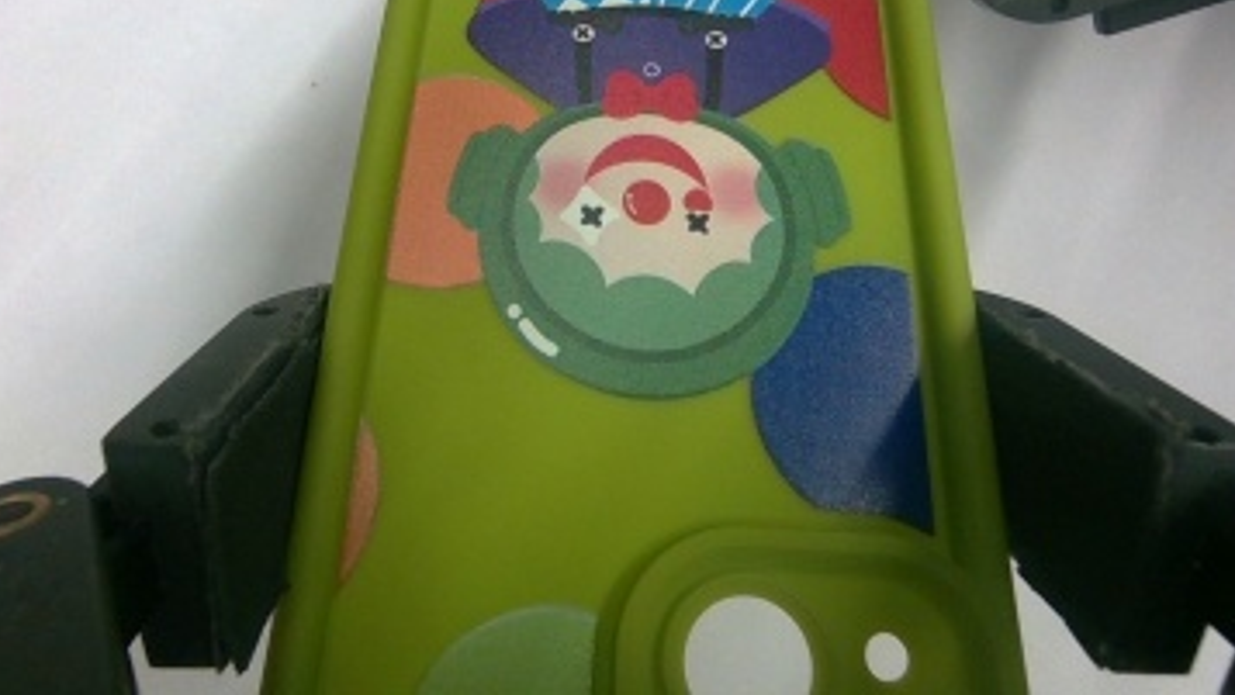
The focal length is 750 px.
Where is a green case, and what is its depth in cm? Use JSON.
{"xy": [652, 496], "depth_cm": 7.5}
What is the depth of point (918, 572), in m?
0.071
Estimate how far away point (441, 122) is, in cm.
8.7
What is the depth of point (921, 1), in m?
0.090
